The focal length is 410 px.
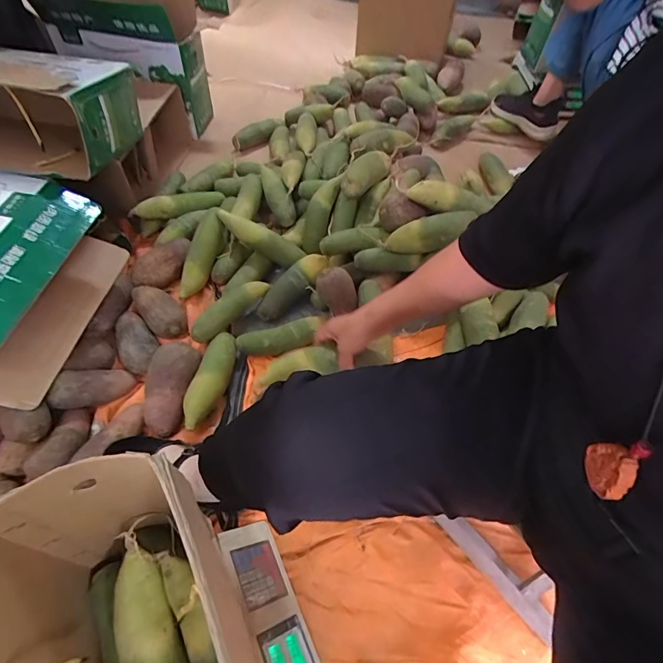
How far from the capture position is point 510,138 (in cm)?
132.8

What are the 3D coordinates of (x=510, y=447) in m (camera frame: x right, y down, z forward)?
(0.160, 0.104, 0.368)

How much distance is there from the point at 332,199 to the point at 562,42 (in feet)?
2.706

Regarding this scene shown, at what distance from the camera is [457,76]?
151.3 cm

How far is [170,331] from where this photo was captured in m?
0.805

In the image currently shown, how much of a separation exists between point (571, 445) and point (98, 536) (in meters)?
0.476

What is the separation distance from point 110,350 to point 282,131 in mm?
849

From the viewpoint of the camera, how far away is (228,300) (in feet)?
2.707

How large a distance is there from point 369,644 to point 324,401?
445mm

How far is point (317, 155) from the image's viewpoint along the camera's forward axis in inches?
42.82

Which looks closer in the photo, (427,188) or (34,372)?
(34,372)

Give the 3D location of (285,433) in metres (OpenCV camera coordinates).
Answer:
(-0.033, 0.074, 0.298)

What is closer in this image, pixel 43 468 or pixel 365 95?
pixel 43 468

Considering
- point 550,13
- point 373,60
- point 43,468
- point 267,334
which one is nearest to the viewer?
point 43,468

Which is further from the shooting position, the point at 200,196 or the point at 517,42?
the point at 517,42

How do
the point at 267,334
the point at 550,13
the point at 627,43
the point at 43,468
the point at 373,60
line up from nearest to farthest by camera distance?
1. the point at 43,468
2. the point at 267,334
3. the point at 627,43
4. the point at 550,13
5. the point at 373,60

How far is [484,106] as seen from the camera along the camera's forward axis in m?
1.434

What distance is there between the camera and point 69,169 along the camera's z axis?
34.01 inches

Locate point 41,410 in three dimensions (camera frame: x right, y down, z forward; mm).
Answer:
(-451, 123, 640)

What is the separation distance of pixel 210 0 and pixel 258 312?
5.713 ft

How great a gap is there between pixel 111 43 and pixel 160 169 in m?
0.321

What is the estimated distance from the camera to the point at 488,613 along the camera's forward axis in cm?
58.5

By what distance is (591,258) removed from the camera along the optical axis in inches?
9.84
